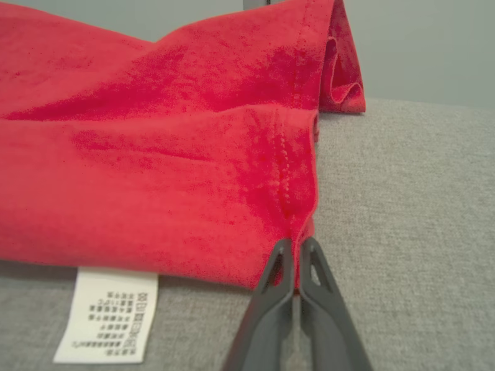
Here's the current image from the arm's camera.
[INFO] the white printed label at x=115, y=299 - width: 3 centimetres.
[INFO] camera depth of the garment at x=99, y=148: 13 centimetres.
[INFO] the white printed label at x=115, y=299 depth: 10 centimetres.
